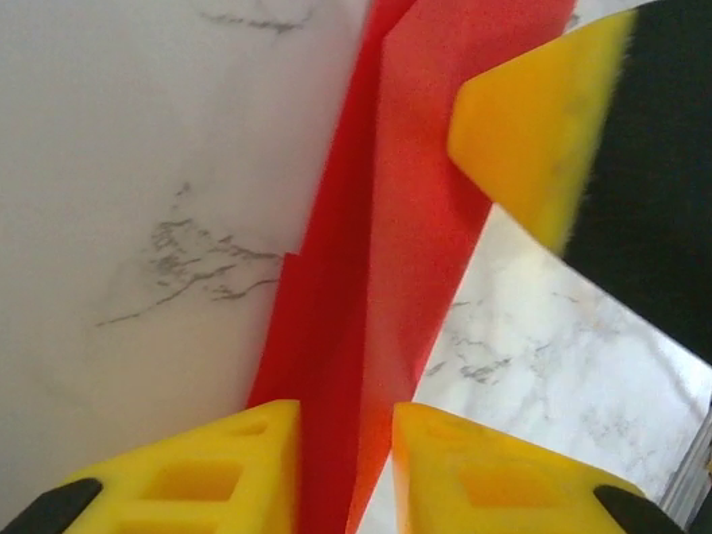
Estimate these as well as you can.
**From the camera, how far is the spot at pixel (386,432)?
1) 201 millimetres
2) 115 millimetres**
2)

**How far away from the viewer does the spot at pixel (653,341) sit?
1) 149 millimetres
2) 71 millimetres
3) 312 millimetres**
3)

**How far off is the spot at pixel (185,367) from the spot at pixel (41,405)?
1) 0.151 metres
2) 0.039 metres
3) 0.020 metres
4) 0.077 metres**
3)

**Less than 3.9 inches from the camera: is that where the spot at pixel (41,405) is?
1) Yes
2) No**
1)

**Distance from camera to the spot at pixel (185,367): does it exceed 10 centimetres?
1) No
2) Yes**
1)

